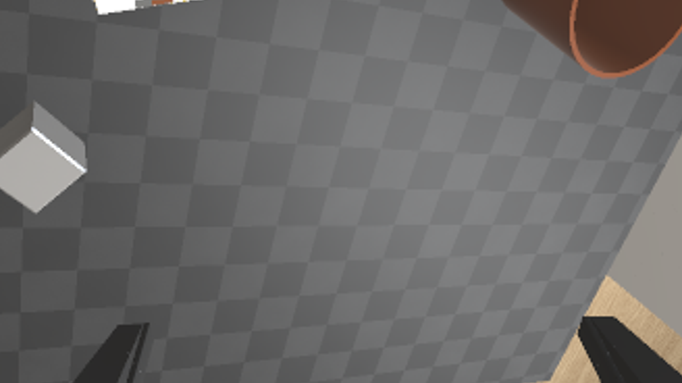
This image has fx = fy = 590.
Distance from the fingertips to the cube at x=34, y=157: 24.0 cm.
